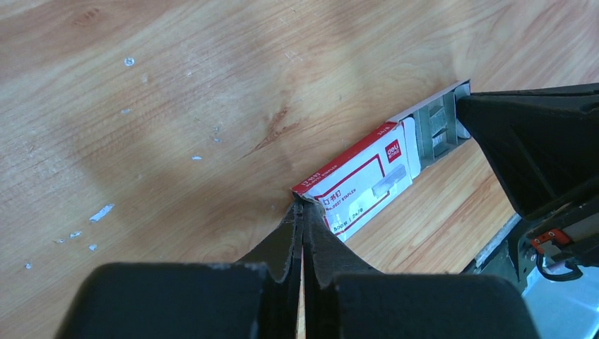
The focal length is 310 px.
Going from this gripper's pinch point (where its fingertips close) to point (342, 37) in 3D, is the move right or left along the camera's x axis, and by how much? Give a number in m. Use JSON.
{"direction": "right", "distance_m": 0.019}

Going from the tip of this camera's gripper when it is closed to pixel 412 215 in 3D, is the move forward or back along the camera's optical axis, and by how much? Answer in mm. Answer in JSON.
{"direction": "forward", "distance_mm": 56}

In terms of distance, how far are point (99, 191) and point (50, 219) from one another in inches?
0.66

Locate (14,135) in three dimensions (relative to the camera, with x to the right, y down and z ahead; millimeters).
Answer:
(-88, -11, 91)

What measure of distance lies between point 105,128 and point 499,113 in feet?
0.61

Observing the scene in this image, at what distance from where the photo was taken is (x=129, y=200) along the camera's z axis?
112 millimetres

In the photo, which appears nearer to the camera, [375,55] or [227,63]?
[227,63]

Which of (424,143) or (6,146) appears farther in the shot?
(424,143)

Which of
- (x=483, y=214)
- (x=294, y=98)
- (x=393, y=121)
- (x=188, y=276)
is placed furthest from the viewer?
(x=483, y=214)

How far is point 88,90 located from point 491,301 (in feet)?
0.39

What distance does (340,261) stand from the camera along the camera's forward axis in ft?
0.26

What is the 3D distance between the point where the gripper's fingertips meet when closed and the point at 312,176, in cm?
1.6

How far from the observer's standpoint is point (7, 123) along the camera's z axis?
0.295 feet

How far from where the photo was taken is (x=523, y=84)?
0.24 metres

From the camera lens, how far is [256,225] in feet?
0.47

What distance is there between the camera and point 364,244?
0.616ft

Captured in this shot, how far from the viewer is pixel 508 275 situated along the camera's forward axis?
31.1cm

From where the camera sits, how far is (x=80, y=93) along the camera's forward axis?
0.10 metres

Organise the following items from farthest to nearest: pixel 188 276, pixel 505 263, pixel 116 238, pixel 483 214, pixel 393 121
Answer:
pixel 505 263
pixel 483 214
pixel 393 121
pixel 116 238
pixel 188 276

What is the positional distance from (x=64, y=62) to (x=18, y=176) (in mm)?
38

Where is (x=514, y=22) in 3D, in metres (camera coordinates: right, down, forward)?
(0.146, -0.105, 0.211)

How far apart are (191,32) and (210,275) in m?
0.10

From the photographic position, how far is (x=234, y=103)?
124mm

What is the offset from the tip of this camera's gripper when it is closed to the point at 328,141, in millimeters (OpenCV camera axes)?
(13, -33, 4)

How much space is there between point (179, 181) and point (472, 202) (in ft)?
0.73

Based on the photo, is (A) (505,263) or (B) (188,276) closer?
(B) (188,276)

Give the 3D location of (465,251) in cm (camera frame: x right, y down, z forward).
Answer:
(13.6, 6.7, 25.8)
